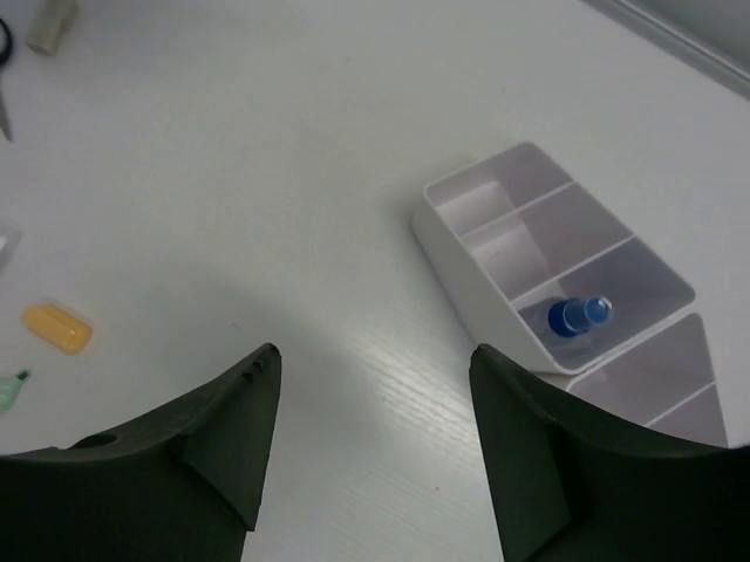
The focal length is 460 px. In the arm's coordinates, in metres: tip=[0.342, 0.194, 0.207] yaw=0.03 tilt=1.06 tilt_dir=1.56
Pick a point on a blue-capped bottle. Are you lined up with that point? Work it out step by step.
Blue-capped bottle: pixel (580, 316)
Where the gripper would land if lowered vertically: (357, 373)
Offset right in the picture ~ 0.122 m
Offset up in the picture ~ 0.027 m
Picture right, in the arm's axes = (cos(yaw), sin(yaw)) = (cos(0.03), sin(0.03)) = (1.000, 0.030)
Picture up, in the arm's axes = (-sin(yaw), cos(yaw)) = (-0.030, 1.000)
Move = offset right * picture right + offset up * picture up = 0.122 * (1.000, 0.030) + 0.027 * (-0.030, 1.000) = (0.121, 0.031) m
Target = tip + move = (0.342, 0.194) + (0.121, 0.031) = (0.463, 0.225) m
Length of the move = sqrt(0.121**2 + 0.031**2) = 0.125 m
Lined up (within 0.02 m)? 0.125 >= 0.02, so no
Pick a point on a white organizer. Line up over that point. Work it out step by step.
White organizer: pixel (563, 258)
Where the gripper would land if lowered vertically: (357, 373)
Offset right in the picture ~ 0.159 m
Offset up in the picture ~ 0.086 m
Picture right, in the arm's axes = (cos(yaw), sin(yaw)) = (cos(0.03), sin(0.03)) = (1.000, 0.030)
Picture up, in the arm's axes = (-sin(yaw), cos(yaw)) = (-0.030, 1.000)
Move = offset right * picture right + offset up * picture up = 0.159 * (1.000, 0.030) + 0.086 * (-0.030, 1.000) = (0.156, 0.091) m
Target = tip + move = (0.342, 0.194) + (0.156, 0.091) = (0.498, 0.285) m
Length of the move = sqrt(0.156**2 + 0.091**2) = 0.181 m
Lined up to begin with (within 0.02 m)? 0.181 >= 0.02, so no
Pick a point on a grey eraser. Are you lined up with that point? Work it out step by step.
Grey eraser: pixel (53, 22)
Where the gripper would land if lowered vertically: (357, 373)
Offset right in the picture ~ -0.255 m
Offset up in the picture ~ 0.290 m
Picture right, in the arm's axes = (cos(yaw), sin(yaw)) = (cos(0.03), sin(0.03)) = (1.000, 0.030)
Picture up, in the arm's axes = (-sin(yaw), cos(yaw)) = (-0.030, 1.000)
Move = offset right * picture right + offset up * picture up = -0.255 * (1.000, 0.030) + 0.290 * (-0.030, 1.000) = (-0.264, 0.282) m
Target = tip + move = (0.342, 0.194) + (-0.264, 0.282) = (0.078, 0.476) m
Length of the move = sqrt((-0.264)**2 + 0.282**2) = 0.386 m
Lined up (within 0.02 m)? 0.386 >= 0.02, so no
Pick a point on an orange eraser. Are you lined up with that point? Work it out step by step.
Orange eraser: pixel (56, 327)
Where the gripper would land if lowered vertically: (357, 373)
Offset right in the picture ~ -0.222 m
Offset up in the picture ~ 0.035 m
Picture right, in the arm's axes = (cos(yaw), sin(yaw)) = (cos(0.03), sin(0.03)) = (1.000, 0.030)
Picture up, in the arm's axes = (-sin(yaw), cos(yaw)) = (-0.030, 1.000)
Move = offset right * picture right + offset up * picture up = -0.222 * (1.000, 0.030) + 0.035 * (-0.030, 1.000) = (-0.223, 0.028) m
Target = tip + move = (0.342, 0.194) + (-0.223, 0.028) = (0.119, 0.222) m
Length of the move = sqrt((-0.223)**2 + 0.028**2) = 0.225 m
Lined up (within 0.02 m)? 0.225 >= 0.02, so no
